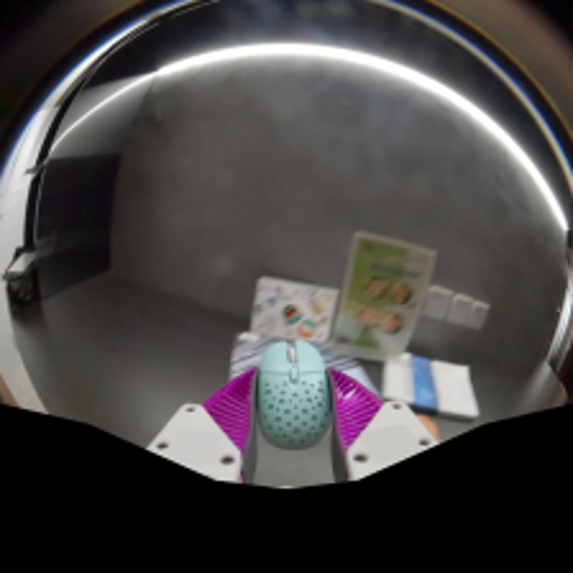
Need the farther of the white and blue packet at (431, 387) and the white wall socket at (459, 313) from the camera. Probably the white wall socket.
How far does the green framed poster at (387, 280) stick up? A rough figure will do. I'd say 31 centimeters.
